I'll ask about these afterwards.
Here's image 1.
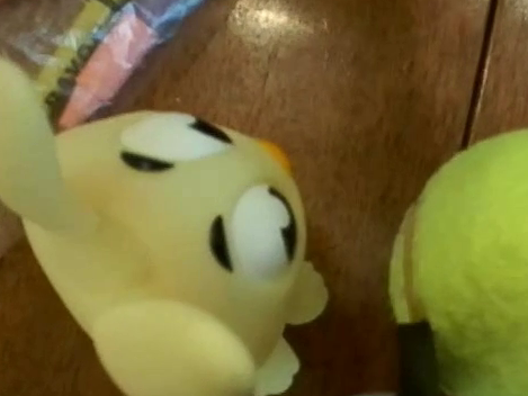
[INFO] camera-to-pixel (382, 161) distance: 0.238m
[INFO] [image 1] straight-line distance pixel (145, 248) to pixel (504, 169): 0.065m
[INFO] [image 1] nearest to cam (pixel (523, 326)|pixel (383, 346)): pixel (523, 326)
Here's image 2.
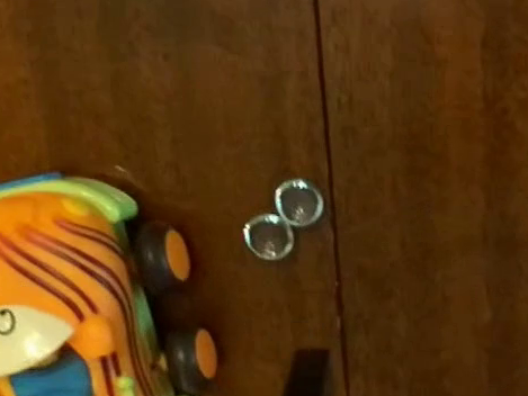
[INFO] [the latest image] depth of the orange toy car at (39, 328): 0.293m
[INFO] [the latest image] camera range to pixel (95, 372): 0.310m
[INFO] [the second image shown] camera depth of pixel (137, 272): 0.322m
